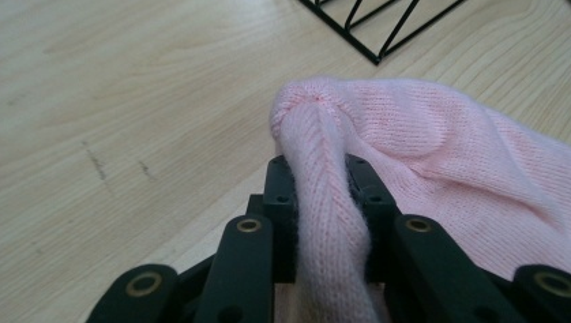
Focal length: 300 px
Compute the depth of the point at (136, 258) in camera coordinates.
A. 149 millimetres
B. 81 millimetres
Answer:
A
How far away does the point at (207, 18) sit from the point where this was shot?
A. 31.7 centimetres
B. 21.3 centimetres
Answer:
B
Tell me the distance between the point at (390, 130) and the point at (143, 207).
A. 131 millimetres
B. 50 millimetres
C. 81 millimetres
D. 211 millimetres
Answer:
A
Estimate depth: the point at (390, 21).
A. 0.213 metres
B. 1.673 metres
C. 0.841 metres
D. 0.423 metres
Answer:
A
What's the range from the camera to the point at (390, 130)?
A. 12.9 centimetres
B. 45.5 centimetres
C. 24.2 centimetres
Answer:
A
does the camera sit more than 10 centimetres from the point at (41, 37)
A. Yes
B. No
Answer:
A
